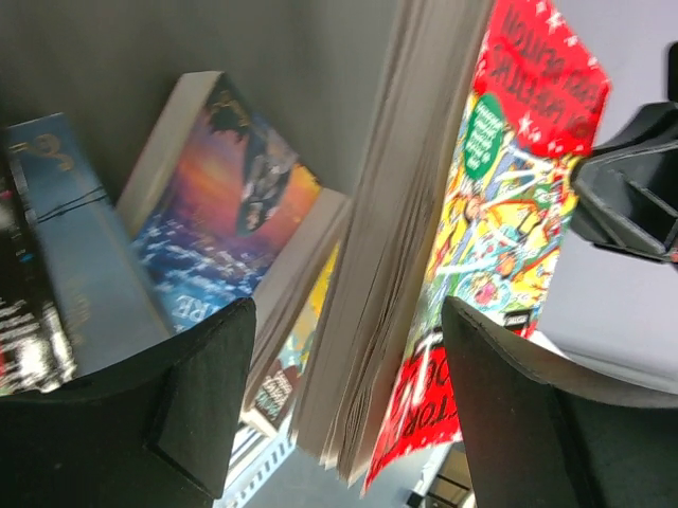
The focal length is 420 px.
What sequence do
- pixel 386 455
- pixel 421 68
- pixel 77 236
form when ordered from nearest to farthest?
pixel 421 68 < pixel 386 455 < pixel 77 236

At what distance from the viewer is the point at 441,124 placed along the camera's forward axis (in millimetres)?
129

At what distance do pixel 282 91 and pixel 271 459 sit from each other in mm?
352

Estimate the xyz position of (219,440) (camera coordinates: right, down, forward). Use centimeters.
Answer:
(-3.4, 5.0, 11.1)

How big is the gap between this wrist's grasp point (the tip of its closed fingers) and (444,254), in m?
0.040

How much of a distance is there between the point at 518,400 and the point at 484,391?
0.070 ft

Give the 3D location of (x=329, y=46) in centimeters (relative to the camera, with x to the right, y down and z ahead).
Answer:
(-1.4, -19.5, 38.4)

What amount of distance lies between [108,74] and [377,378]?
0.225m

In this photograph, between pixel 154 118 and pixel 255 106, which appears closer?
pixel 154 118

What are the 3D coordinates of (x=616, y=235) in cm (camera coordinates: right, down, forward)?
(16.4, -1.2, 24.8)

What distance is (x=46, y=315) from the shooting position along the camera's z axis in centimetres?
18.1

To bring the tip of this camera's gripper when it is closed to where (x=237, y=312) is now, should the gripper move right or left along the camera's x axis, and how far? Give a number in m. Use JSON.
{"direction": "left", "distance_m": 0.034}

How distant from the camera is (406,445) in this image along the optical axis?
175mm

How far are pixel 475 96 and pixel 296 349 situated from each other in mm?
258

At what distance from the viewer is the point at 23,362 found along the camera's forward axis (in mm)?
176

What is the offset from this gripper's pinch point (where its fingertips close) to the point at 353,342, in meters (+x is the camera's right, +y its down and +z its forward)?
(0.002, 0.011, -0.009)

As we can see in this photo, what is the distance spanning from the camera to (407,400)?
153mm

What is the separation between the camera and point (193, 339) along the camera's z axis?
0.103m

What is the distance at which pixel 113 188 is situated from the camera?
244mm

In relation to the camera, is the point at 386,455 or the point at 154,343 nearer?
the point at 386,455

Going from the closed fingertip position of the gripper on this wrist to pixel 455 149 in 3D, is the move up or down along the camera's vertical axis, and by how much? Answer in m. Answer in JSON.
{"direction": "up", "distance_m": 0.053}

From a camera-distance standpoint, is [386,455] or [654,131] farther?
[654,131]

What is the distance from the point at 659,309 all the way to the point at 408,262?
753 mm

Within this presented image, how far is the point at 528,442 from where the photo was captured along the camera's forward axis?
0.075 m

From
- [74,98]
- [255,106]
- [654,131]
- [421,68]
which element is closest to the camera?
[421,68]

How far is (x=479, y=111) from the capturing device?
144 mm
